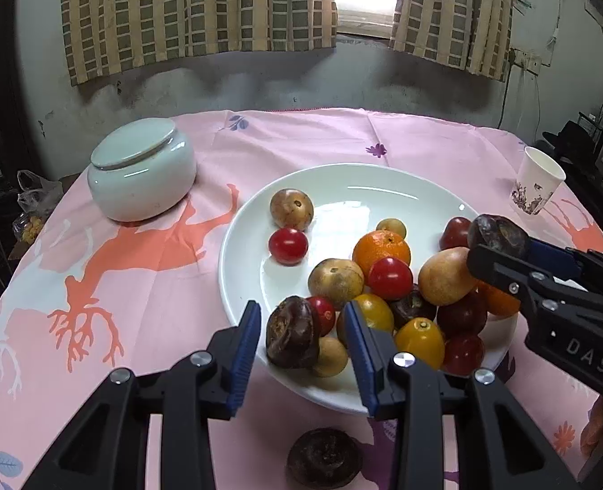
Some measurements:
Prompt: How much deeper does the spot at [119, 209] sit in the image than the spot at [341, 384]? Answer in cm. A rough figure will do. Just the number.
Response: 9

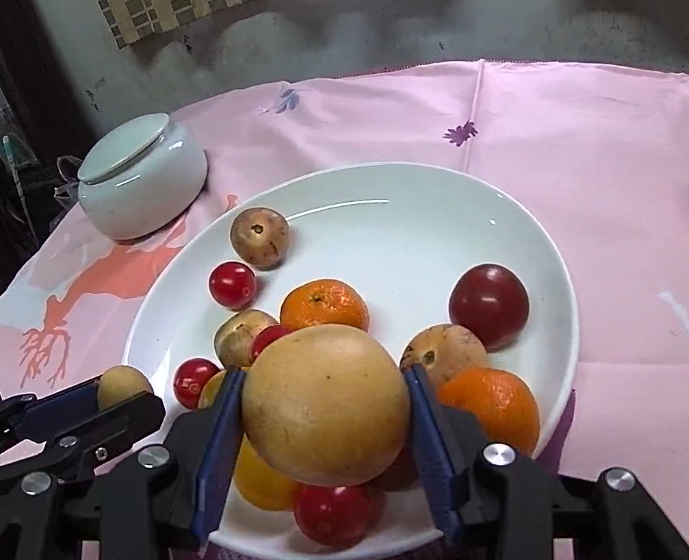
Prompt: How much deeper does the spot at [218, 153] sit in the image than the spot at [618, 273]? Answer in cm. A rough figure will do. Just the number.
Response: 21

